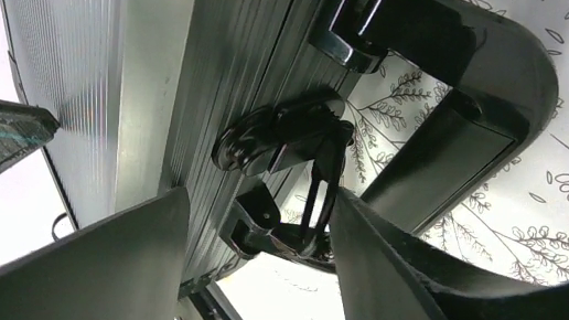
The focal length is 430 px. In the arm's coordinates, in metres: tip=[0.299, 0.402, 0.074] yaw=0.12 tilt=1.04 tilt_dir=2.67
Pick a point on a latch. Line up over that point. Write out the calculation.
Latch: at (272, 139)
Spot straight below the gripper: (374, 155)
Gap right in the picture ≈ 0.002 m
Gap up in the picture ≈ 0.020 m
Picture right, in the arm's axes = (cos(yaw), sin(yaw)) = (cos(0.12), sin(0.12)) = (0.993, 0.120)
Picture up, in the arm's axes = (-sin(yaw), cos(yaw)) = (-0.120, 0.993)
Move = gap right * picture right + gap up * picture up = 0.002 * (0.993, 0.120) + 0.020 * (-0.120, 0.993) = (0.000, 0.020) m
Target = tip + move = (0.299, 0.402) + (0.000, 0.020) = (0.299, 0.422) m
Length of the move = sqrt(0.000^2 + 0.020^2) = 0.02000 m
Lined up before the move (within 0.02 m)? 0.02000 >= 0.02, so no
